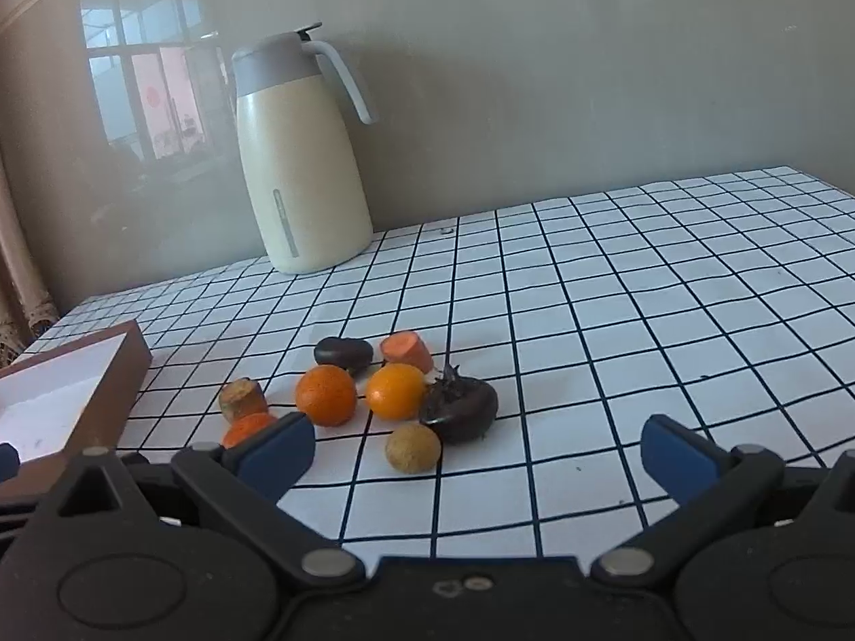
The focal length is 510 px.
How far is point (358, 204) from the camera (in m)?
0.561
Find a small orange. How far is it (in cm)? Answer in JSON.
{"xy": [323, 390], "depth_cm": 28.7}
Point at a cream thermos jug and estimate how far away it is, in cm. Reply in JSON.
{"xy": [301, 172], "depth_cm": 50.1}
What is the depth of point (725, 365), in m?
0.278
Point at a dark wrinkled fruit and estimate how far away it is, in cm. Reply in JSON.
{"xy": [346, 353], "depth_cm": 33.3}
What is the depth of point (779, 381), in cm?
25.2
